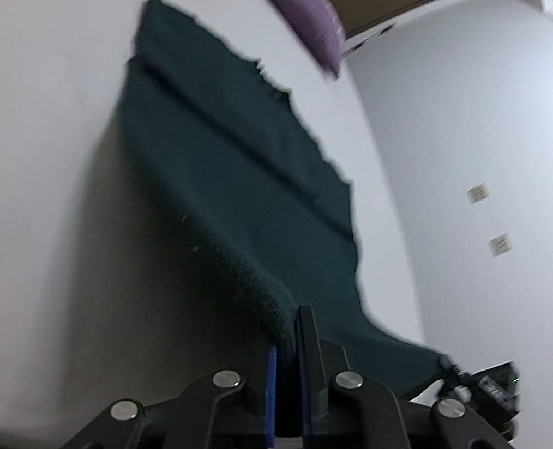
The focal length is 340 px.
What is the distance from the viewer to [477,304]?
138.7cm

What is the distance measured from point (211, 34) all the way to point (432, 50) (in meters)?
2.53

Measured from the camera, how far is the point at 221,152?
35.3 cm

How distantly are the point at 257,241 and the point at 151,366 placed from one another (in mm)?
184

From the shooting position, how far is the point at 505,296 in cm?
131.3

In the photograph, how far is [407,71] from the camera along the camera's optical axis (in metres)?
2.31

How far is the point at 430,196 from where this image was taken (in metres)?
1.78

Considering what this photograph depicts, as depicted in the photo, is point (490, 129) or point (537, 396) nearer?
point (537, 396)

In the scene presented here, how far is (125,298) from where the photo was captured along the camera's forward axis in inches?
8.01

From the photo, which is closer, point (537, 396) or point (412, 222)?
point (537, 396)

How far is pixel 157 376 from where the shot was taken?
200mm

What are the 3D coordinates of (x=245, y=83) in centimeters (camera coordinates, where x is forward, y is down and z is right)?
(45.6, -20.5, -4.5)

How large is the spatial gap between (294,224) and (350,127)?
691 mm

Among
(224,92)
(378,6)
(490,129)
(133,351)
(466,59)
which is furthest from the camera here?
(378,6)

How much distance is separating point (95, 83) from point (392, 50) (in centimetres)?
292.2

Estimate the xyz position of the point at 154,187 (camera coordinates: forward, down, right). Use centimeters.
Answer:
(26.1, -3.0, -10.0)

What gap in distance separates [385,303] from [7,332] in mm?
677

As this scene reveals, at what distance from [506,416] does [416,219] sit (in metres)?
1.57

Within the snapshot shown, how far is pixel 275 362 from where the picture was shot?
0.296ft

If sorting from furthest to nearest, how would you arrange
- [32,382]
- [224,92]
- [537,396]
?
[537,396] > [224,92] > [32,382]

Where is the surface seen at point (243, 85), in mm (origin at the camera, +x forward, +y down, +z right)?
(442, -196, -47)

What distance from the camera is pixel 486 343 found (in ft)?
4.21

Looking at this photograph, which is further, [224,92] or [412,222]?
[412,222]
